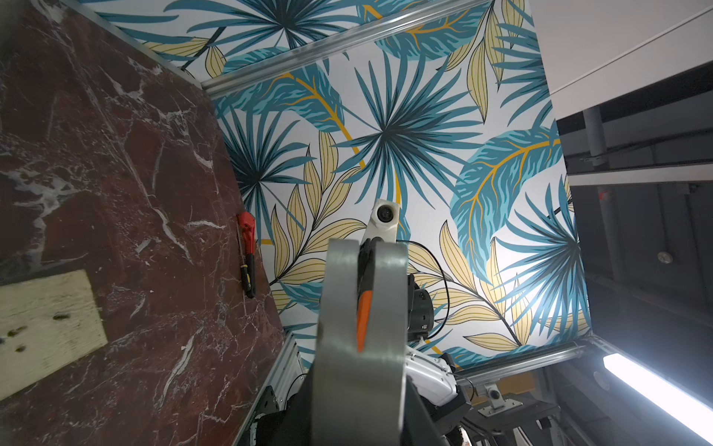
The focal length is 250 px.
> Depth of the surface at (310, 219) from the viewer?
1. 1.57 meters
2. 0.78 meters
2
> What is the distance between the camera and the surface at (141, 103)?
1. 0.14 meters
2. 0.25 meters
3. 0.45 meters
3
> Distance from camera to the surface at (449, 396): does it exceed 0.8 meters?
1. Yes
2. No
2
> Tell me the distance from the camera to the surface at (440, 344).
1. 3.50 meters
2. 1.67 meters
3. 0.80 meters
3
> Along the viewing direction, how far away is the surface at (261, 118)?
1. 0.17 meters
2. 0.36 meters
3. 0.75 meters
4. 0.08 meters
3
